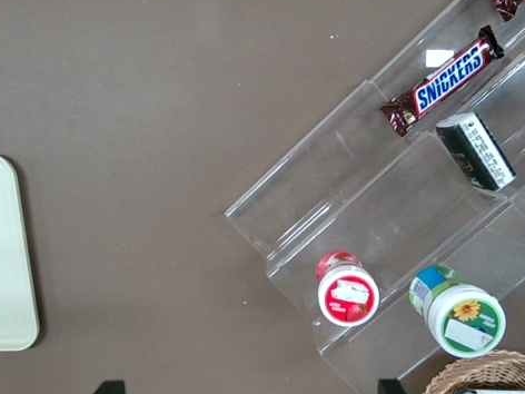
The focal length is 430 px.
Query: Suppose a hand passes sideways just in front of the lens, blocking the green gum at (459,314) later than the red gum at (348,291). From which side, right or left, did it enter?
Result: left
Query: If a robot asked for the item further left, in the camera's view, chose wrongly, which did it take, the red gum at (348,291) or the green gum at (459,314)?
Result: the green gum
